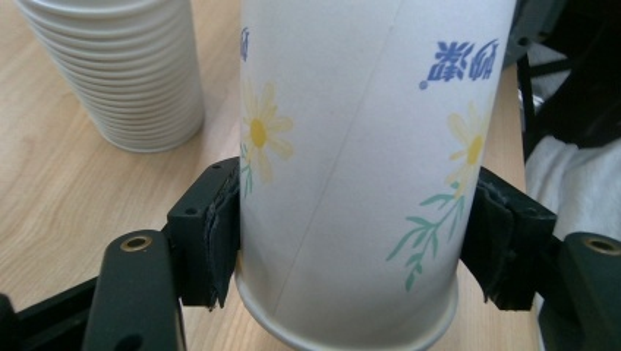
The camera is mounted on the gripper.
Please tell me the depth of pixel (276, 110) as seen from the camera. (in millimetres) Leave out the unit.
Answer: 64
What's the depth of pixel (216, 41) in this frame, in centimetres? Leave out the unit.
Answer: 27.0
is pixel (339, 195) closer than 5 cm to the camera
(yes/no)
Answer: No.
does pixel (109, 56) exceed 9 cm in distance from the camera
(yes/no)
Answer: Yes.
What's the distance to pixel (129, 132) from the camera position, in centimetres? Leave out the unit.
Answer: 19.0
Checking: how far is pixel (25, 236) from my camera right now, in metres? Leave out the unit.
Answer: 0.173
